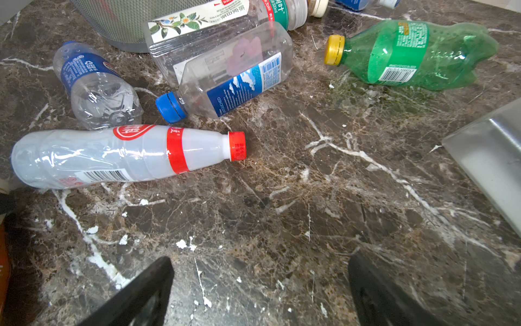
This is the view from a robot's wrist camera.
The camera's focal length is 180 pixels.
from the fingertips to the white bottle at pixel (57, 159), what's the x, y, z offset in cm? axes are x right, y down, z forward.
(-17.7, -5.2, 6.5)
